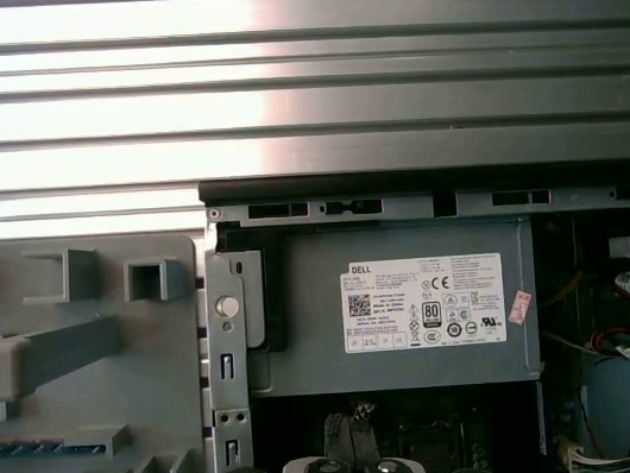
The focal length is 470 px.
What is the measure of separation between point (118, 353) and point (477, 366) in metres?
0.28

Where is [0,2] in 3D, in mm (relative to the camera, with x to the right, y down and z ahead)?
(-258, -192, 391)

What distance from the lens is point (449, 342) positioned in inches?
8.68

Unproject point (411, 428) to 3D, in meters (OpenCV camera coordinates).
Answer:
(0.074, 0.146, 0.351)

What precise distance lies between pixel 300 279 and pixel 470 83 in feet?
0.86

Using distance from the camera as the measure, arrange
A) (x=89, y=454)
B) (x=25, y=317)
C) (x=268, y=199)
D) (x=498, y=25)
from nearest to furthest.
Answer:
1. (x=268, y=199)
2. (x=89, y=454)
3. (x=25, y=317)
4. (x=498, y=25)

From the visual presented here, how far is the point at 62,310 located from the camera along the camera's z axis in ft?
1.21

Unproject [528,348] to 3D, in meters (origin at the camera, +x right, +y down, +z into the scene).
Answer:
(0.101, 0.053, 0.220)

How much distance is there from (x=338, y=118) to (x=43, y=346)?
26.5 cm

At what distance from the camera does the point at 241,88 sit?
15.31 inches

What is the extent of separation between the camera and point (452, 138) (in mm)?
388

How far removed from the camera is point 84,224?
380mm

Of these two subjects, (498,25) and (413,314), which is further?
(498,25)

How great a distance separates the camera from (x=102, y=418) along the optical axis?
36.4cm

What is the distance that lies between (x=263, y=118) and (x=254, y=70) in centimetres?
4.0

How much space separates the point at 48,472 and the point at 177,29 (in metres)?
0.37

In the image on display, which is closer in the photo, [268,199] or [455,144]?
[268,199]

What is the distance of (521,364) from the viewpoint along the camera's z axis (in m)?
0.22

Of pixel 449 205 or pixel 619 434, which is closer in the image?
pixel 449 205

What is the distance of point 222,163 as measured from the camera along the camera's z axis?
0.38 m

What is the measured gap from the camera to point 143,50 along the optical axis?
390 mm

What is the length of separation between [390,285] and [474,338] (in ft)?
0.15

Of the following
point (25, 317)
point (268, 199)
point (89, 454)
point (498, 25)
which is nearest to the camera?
point (268, 199)
